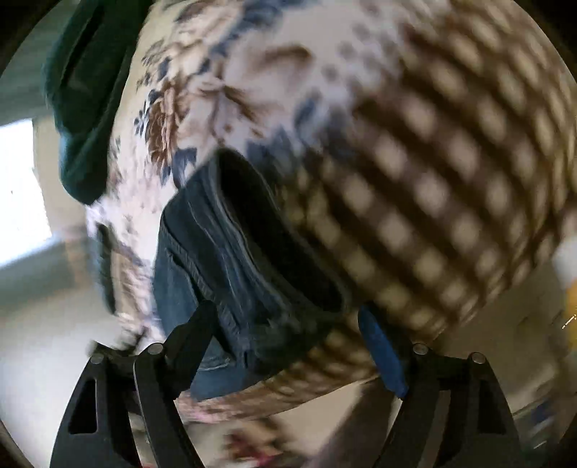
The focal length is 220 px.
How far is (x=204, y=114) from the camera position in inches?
7.28

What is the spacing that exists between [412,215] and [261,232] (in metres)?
0.08

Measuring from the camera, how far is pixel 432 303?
0.11 meters

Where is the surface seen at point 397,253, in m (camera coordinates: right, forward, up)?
(0.062, 0.115, -0.005)

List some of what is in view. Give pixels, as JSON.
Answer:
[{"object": "jeans", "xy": [231, 259]}]

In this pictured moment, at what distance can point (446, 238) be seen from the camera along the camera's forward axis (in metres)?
0.10

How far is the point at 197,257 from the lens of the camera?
12.9 centimetres

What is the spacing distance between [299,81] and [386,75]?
6.0 cm

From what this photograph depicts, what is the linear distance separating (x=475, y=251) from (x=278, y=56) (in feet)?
0.62

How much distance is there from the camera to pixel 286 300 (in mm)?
104

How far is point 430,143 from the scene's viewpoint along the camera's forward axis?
88mm

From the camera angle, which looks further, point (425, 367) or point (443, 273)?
point (443, 273)

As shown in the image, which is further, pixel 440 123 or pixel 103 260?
pixel 103 260

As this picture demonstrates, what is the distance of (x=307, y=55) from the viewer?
111mm

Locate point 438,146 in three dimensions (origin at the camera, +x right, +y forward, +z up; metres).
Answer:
(0.077, 0.086, 0.051)

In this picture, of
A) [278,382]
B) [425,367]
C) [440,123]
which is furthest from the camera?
[278,382]

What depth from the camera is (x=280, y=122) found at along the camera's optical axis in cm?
14.0

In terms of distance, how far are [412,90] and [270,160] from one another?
0.353 feet
